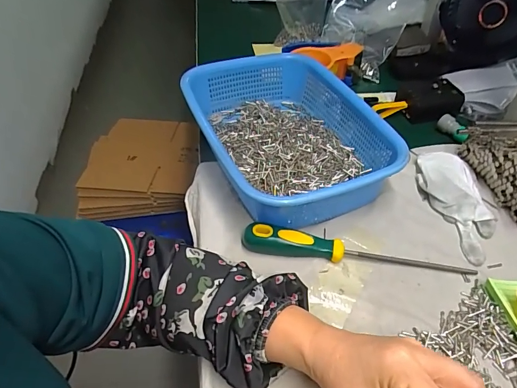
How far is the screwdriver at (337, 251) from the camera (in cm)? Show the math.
Edge pixels: (242, 234), (477, 273)
True size across the view ≈ 25.1 cm
Size in pixels = √((477 - 242)² + (273 - 234)²) = 238 px
Focal length ≈ 360 px
Depth = focal length × true size / size in pixels = 360 × 25.1 / 238 = 38.0 cm
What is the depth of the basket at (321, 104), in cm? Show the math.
Edge pixels: (252, 56), (337, 217)
True size across the view ≈ 23.9 cm
Size in pixels = √((337 - 252)² + (217 - 56)²) = 182 px
Depth = focal length × true size / size in pixels = 360 × 23.9 / 182 = 47.3 cm
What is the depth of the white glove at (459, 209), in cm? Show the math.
Edge pixels: (415, 159), (485, 261)
True size across the view ≈ 15.4 cm
Size in pixels = √((485 - 415)² + (261 - 159)²) = 124 px
Depth = focal length × true size / size in pixels = 360 × 15.4 / 124 = 44.7 cm
